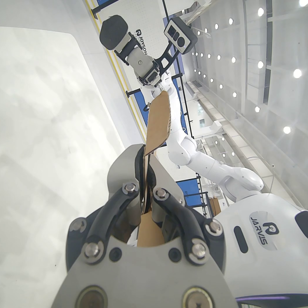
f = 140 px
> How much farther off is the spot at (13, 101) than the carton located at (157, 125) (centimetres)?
13cm
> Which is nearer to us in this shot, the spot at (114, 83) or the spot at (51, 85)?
the spot at (51, 85)
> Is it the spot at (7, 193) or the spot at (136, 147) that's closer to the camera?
the spot at (136, 147)
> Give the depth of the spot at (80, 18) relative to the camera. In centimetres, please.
178cm
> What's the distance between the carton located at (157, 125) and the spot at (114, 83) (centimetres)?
279cm
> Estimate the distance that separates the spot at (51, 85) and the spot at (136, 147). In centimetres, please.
38cm
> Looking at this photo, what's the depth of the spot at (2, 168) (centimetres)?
21cm
